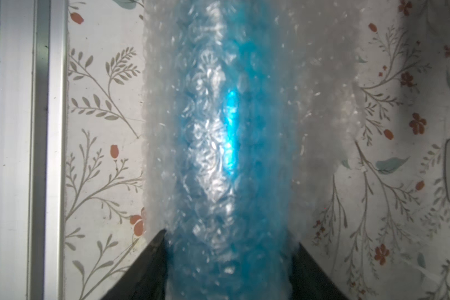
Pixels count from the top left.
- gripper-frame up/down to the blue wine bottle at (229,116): Up 6cm
